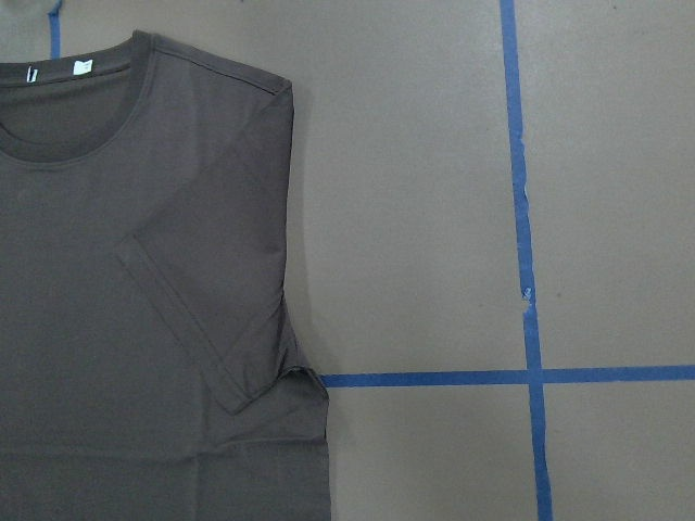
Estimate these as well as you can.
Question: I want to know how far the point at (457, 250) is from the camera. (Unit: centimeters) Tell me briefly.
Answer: Roughly 37.7 cm from the viewpoint.

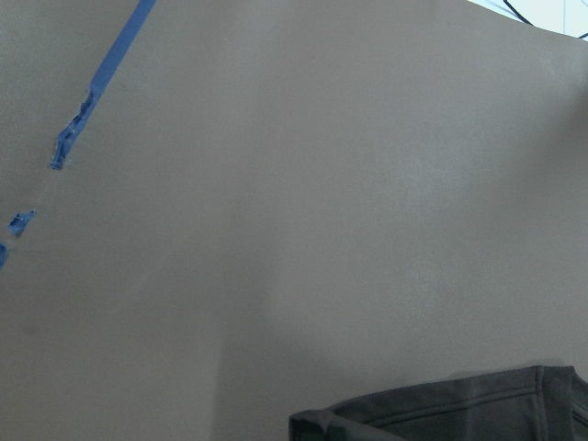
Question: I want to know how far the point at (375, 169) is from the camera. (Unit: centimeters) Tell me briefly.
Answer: Roughly 28.4 cm from the viewpoint.

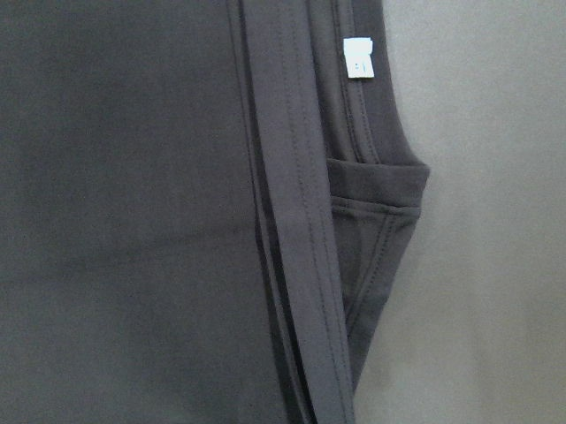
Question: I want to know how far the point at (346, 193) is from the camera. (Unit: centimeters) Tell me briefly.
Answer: Roughly 18.6 cm from the viewpoint.

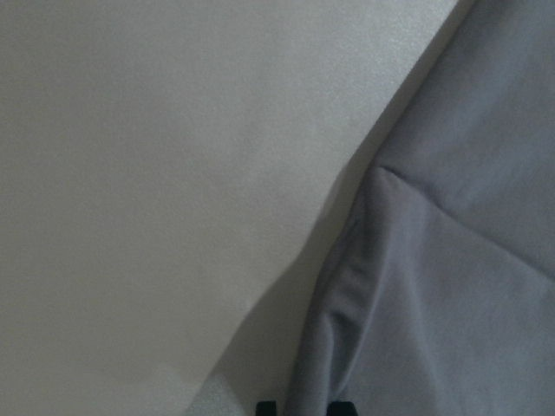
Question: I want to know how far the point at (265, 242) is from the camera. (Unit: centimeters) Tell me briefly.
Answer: Roughly 15.3 cm from the viewpoint.

